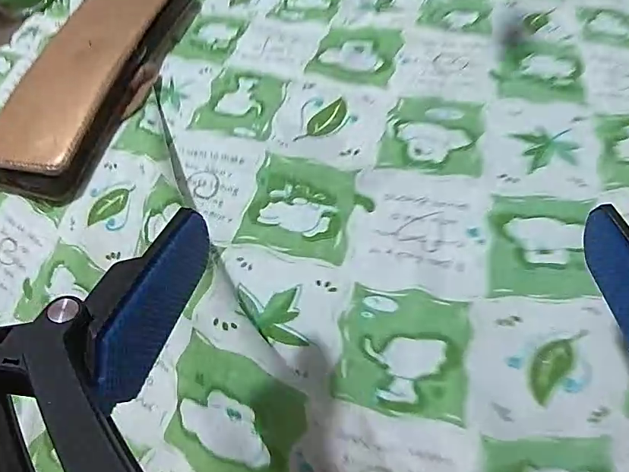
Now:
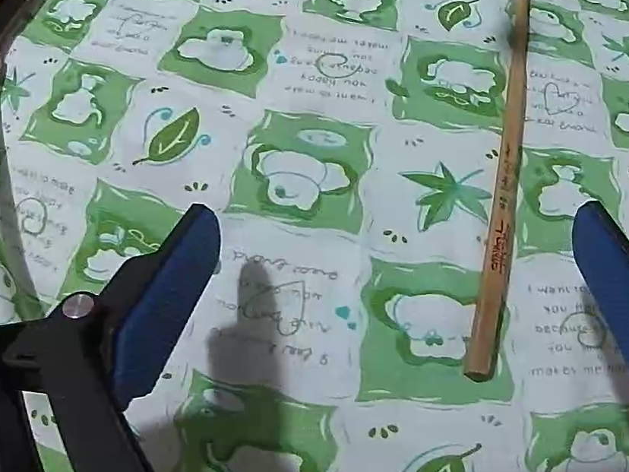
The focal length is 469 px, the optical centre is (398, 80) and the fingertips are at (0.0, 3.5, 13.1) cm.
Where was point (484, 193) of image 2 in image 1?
[573, 146]
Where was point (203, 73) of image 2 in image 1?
[343, 73]
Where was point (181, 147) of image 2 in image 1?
[334, 125]
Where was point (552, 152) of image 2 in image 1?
[623, 116]
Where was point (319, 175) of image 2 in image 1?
[446, 138]
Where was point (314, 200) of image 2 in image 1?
[444, 155]
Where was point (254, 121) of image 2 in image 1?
[390, 104]
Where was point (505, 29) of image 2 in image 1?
[578, 29]
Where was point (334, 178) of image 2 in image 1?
[458, 139]
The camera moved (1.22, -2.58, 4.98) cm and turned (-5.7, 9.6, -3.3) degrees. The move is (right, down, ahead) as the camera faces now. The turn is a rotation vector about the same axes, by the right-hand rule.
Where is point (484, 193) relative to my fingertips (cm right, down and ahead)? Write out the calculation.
Match in image 1: (573, 146)
Lens distortion: small
Without the rotation = (573, 146) rotated by (5.7, -9.6, 3.3) degrees = (484, 104)
Parallax in y = 104 - 193 = -89 px
Pixels from centre = 104 - 80 = 24 px
Depth = (focal length * move down - pixels from centre * move ahead) / parallax = (469 * (-2.58) - 24 * 4.98) / (-89) = (-1210.02 - 119.52) / (-89) = -1329.54 / (-89) = 14.9 cm
Right of the camera = (x - centre x) * depth / focal length = (484 - 398) * 14.9 / 469 = 2.7 cm
Down from the camera = (y - centre y) * depth / focal length = (193 - 80) * 14.9 / 469 = 3.6 cm
From the fingertips = (right, down, depth) - fingertips = (2.7, 3.6, 14.9) - (0.0, 3.5, 13.1) = (2.7, 0.1, 1.8) cm
Would the fingertips close on that exact spot? no
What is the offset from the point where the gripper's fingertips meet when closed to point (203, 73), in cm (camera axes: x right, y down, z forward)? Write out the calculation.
Match in image 1: (343, 73)
Lens distortion: too large to triangulate
Estimated depth ~ 17.2 cm
Right of the camera ~ -7.6 cm
Down from the camera ~ -0.3 cm
From the fingertips = (right, down, depth) - fingertips = (-7.6, -0.3, 17.2) - (0.0, 3.5, 13.1) = (-7.6, -3.8, 4.1) cm
Would the fingertips close on that exact spot? no
